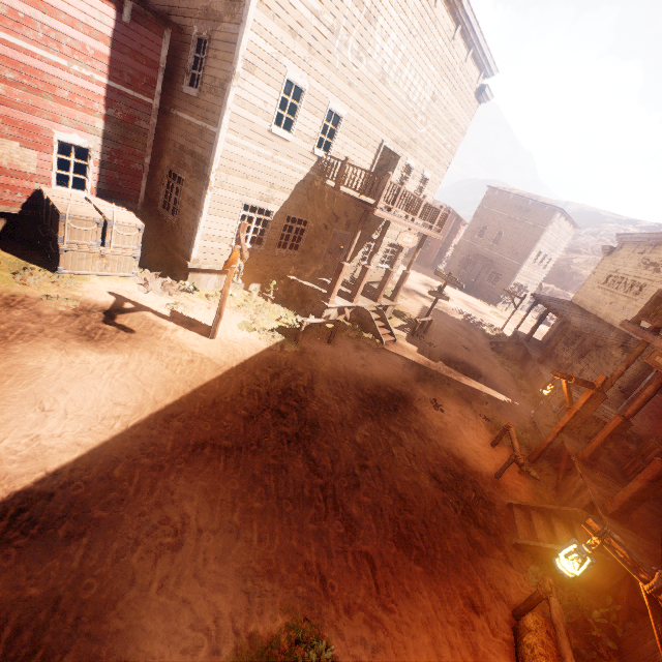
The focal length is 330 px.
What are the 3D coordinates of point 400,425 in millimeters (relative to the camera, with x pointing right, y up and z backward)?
(1958, -2654, -9281)

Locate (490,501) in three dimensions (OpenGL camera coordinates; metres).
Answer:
(3.85, -4.10, -7.97)

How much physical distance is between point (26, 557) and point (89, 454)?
4.97 ft

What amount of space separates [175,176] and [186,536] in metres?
11.1

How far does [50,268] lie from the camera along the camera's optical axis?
9305 millimetres

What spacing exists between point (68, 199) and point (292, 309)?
25.3 feet

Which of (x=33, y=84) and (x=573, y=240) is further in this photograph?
(x=573, y=240)

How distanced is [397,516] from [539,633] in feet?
8.32

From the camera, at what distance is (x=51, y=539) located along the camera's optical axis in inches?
162

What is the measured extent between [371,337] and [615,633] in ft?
33.9

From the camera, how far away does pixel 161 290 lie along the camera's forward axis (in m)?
10.3

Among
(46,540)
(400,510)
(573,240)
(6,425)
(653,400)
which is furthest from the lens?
(573,240)

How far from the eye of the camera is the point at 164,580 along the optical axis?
13.7ft

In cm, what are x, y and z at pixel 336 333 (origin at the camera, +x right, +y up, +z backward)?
(23, -10, -1319)

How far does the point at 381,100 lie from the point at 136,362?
41.9 ft

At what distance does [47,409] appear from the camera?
5590 mm

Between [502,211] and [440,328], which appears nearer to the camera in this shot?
[440,328]

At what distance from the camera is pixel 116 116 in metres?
9.87

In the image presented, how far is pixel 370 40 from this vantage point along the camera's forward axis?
11148 mm

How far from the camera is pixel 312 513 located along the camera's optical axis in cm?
582

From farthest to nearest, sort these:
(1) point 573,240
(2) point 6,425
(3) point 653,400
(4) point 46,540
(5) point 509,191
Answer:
(1) point 573,240 > (5) point 509,191 > (3) point 653,400 > (2) point 6,425 > (4) point 46,540

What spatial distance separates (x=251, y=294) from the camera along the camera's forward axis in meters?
12.6

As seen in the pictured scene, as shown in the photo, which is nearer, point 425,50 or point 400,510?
point 400,510
